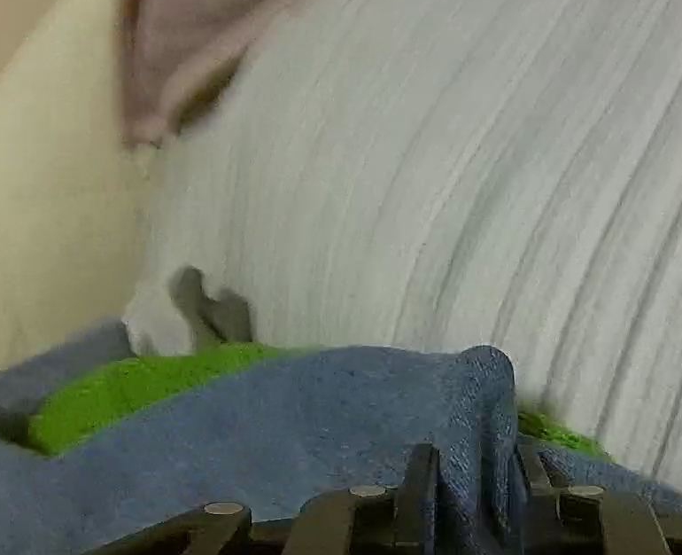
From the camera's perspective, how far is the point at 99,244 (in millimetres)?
681

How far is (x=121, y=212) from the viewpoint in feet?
2.259

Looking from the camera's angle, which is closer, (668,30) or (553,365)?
(553,365)

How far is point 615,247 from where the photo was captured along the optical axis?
20.1 cm

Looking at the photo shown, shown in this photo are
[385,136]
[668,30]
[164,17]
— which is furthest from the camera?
[164,17]

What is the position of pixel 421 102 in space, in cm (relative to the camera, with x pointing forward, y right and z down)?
(28.9, 3.4, -7.7)

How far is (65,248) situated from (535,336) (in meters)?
0.587

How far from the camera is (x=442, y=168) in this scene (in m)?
0.259

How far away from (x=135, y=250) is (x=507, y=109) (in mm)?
523

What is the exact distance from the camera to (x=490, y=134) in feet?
0.832

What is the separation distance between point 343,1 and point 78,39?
44.3 cm

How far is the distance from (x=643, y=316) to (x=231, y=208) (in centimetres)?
26.7

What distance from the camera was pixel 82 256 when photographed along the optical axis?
67.5cm

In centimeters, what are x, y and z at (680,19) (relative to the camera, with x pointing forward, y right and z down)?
(24.1, 13.7, -11.1)

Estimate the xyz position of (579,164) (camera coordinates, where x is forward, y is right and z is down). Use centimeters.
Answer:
(22.4, 8.2, -4.0)

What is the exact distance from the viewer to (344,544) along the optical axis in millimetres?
83

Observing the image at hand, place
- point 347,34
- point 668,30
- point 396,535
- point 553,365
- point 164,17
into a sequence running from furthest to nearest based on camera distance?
point 164,17 → point 347,34 → point 668,30 → point 553,365 → point 396,535

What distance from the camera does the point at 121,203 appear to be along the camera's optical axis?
2.256ft

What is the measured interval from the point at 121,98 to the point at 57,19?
16.0 centimetres

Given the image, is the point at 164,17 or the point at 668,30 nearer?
the point at 668,30

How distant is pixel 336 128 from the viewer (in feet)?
1.060

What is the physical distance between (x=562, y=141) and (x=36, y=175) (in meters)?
0.600
